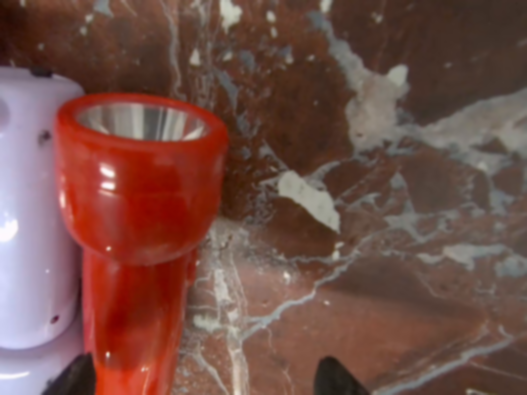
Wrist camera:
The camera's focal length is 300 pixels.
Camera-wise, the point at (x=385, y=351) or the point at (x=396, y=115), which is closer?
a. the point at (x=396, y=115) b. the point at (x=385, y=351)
a
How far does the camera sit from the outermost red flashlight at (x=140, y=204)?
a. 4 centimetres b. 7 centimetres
b
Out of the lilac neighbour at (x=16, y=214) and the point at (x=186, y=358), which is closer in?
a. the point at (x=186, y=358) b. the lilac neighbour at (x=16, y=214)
b
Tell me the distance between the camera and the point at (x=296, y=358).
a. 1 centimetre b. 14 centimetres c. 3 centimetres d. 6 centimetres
b
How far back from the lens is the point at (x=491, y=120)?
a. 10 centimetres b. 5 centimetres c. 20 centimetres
a
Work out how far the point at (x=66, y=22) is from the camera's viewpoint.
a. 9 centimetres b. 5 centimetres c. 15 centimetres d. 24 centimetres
a
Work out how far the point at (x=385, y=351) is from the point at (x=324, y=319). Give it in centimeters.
3 centimetres.
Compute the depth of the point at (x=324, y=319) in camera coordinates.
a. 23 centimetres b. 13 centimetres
b
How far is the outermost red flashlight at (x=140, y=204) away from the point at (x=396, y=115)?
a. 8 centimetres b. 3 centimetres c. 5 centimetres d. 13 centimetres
a
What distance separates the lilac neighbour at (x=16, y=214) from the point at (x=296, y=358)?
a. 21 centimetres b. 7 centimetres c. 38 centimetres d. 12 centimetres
d
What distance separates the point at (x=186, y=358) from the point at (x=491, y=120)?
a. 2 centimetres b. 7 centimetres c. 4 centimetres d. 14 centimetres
d
